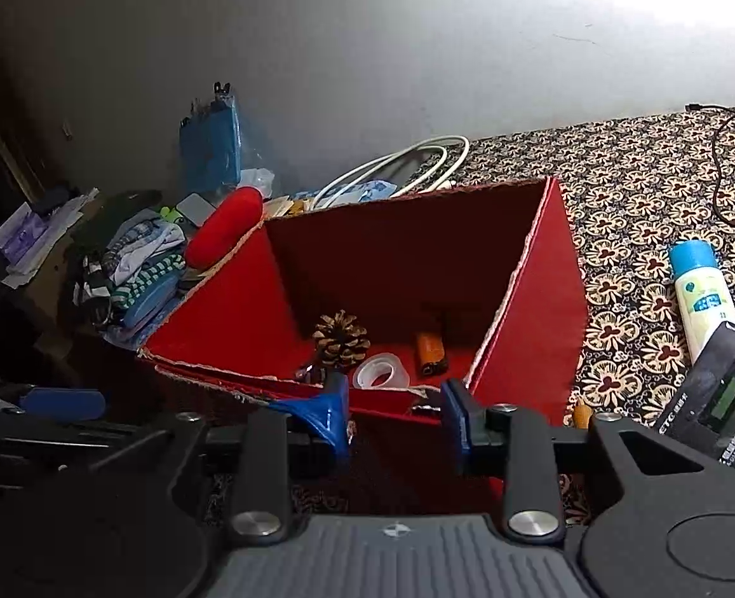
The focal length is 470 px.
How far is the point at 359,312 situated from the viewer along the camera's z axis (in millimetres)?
490

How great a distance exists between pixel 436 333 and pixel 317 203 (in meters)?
0.49

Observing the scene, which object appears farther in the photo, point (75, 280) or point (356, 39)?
point (75, 280)

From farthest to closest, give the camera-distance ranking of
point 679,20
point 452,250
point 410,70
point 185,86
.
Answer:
1. point 185,86
2. point 410,70
3. point 679,20
4. point 452,250

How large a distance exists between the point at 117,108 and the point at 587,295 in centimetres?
139.1

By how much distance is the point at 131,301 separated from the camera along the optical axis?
845mm

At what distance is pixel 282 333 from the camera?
48.9 cm

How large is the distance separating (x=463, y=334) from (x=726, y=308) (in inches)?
8.61

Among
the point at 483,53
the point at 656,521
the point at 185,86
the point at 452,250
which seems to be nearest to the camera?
the point at 656,521

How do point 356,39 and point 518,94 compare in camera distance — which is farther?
point 356,39

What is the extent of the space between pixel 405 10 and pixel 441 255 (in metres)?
0.49

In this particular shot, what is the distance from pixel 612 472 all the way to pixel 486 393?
0.12 meters

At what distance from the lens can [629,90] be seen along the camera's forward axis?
1.802ft

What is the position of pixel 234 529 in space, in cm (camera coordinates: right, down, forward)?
(-1.9, 3.2, 5.9)

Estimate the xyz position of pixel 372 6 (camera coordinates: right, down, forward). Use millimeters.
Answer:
(2, -470, 661)

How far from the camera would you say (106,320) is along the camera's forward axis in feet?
2.86

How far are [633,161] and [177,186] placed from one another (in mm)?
1212

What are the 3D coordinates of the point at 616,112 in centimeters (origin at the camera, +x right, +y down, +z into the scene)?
(36.0, -26.8, 58.3)

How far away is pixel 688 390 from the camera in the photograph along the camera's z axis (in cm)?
23.2

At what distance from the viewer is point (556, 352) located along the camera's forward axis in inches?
10.94

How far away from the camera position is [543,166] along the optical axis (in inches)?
22.63

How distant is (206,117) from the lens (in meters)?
0.98

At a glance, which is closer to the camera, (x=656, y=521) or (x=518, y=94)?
(x=656, y=521)
